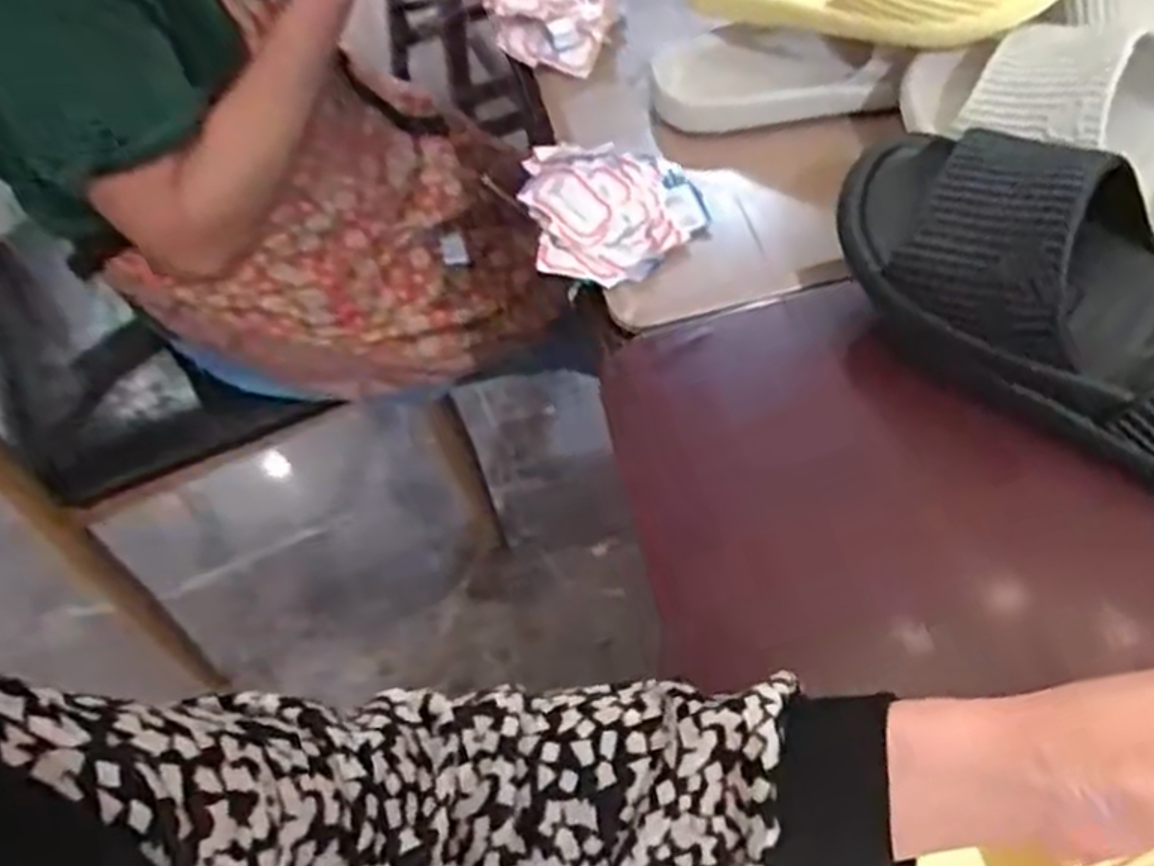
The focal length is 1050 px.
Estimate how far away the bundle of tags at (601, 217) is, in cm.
64.9
